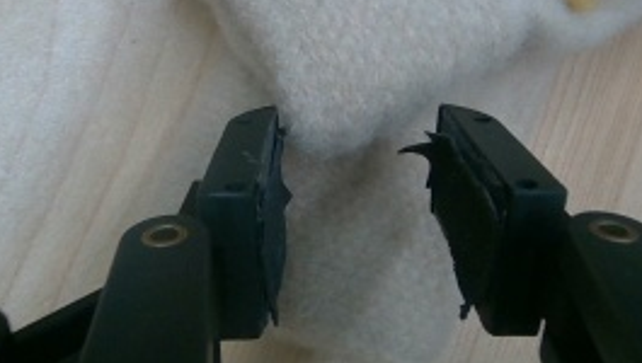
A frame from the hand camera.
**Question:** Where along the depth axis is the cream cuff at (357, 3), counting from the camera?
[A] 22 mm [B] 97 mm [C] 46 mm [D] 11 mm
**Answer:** [B] 97 mm

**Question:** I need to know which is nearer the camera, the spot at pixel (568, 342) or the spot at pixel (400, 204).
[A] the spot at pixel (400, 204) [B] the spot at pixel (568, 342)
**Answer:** [B] the spot at pixel (568, 342)

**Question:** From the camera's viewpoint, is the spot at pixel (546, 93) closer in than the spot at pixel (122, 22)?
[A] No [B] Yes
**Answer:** [A] No

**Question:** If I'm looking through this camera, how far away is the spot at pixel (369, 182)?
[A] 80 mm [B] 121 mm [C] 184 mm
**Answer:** [B] 121 mm

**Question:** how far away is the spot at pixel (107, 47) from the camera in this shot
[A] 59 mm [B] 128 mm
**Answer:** [B] 128 mm

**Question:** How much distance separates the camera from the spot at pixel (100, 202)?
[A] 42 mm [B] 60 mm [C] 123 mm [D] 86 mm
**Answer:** [C] 123 mm

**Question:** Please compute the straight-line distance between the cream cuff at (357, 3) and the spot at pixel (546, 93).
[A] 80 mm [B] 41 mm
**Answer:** [A] 80 mm

